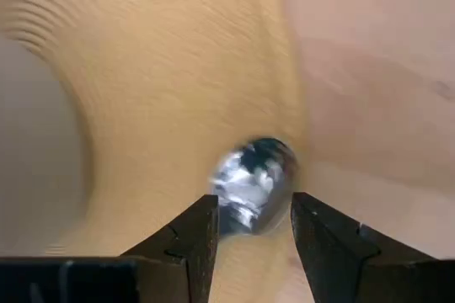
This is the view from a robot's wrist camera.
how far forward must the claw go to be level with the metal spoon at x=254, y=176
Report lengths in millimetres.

About 13 mm, forward only.

